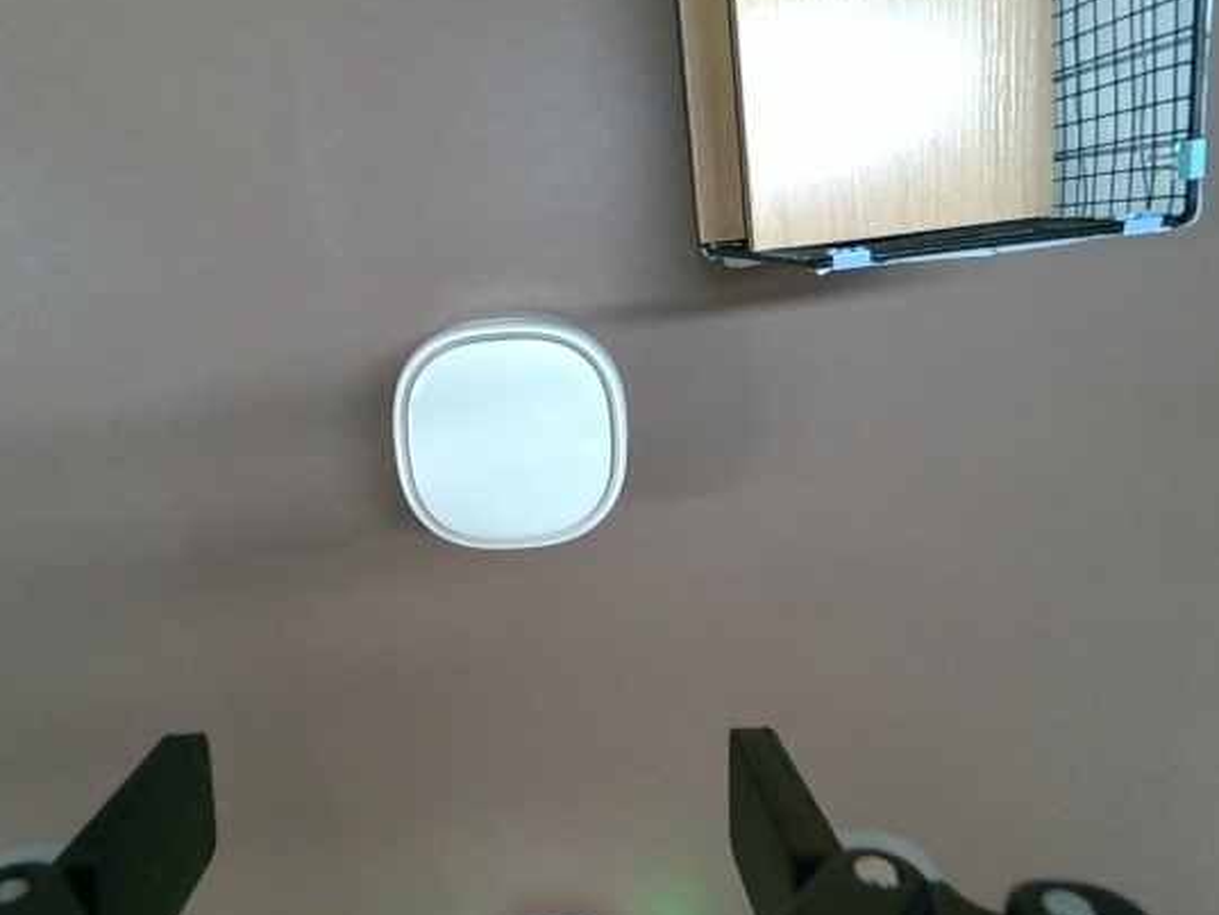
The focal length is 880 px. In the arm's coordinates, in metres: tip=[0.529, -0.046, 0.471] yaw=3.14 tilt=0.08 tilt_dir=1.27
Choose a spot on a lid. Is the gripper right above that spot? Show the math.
Lid: at (511, 403)
Going straight down, the gripper lands at: (533, 390)
Offset right in the image: about -0.012 m
Offset up in the image: about -0.007 m
Image right, in the arm's axes = (cos(yaw), sin(yaw)) = (cos(3.14), sin(3.14)) = (-1.000, 0.002)
Image up, in the arm's axes = (-sin(yaw), cos(yaw)) = (-0.002, -1.000)
Move = offset right * image right + offset up * image up = -0.012 * (-1.000, 0.002) + (-0.007) * (-0.002, -1.000) = (0.012, 0.007) m
Goal = tip + move = (0.529, -0.046) + (0.012, 0.007) = (0.541, -0.039) m
Distance to move = sqrt(0.012^2 + 0.007^2) = 0.014 m
Lined up (within 0.02 m)? 0.014 < 0.02, so yes
